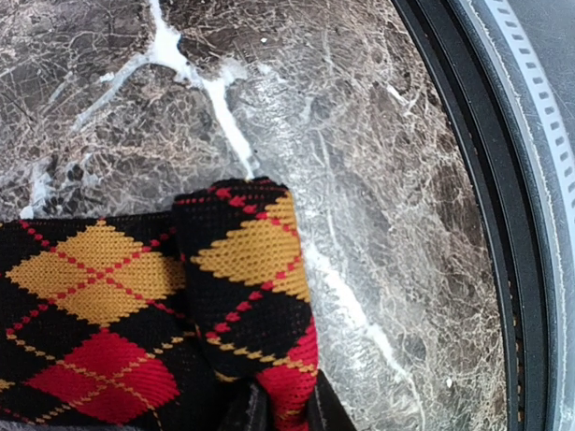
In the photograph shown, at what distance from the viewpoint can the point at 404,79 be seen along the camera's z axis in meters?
0.13

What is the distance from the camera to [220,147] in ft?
0.34

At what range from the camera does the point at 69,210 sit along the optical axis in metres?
0.09

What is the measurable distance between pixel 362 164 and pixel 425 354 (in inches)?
3.33

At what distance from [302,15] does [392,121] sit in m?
0.06

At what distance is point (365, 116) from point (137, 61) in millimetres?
89

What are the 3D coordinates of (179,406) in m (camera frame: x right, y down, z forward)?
(-0.033, 0.059, 0.084)

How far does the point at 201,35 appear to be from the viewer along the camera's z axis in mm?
105

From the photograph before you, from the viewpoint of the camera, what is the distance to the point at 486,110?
142 millimetres

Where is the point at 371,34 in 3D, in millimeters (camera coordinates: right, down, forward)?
(38, -81, 126)

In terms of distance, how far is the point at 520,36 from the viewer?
161 millimetres

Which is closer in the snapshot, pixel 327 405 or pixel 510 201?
pixel 327 405

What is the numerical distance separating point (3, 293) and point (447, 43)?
0.22m

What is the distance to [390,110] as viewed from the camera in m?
0.12

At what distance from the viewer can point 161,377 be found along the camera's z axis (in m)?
0.08

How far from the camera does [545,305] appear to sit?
14.8cm

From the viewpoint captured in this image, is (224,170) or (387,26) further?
(387,26)

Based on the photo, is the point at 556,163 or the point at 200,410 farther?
the point at 556,163

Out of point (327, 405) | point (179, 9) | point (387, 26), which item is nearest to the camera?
point (327, 405)

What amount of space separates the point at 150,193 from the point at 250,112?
0.143 feet

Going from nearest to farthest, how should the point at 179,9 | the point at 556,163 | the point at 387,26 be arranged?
the point at 179,9 → the point at 387,26 → the point at 556,163

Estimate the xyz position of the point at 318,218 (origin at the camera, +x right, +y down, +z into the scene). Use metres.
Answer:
(0.011, 0.001, 0.111)

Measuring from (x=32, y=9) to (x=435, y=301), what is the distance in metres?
0.21
